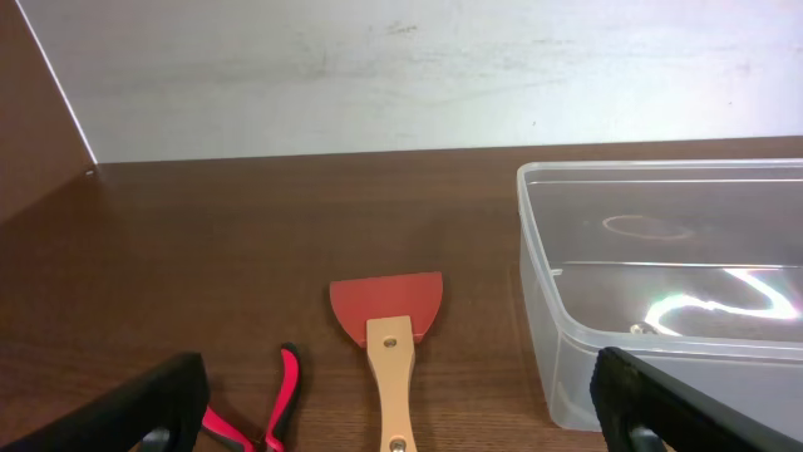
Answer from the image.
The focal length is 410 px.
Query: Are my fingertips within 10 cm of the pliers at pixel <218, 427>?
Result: no
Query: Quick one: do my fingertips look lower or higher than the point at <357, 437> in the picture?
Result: higher
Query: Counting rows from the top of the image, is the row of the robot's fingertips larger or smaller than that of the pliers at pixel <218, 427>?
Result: smaller
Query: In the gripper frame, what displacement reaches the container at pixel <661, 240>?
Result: right: 22.0 cm, down: 8.9 cm and forward: 23.3 cm
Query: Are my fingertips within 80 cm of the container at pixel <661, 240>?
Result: yes
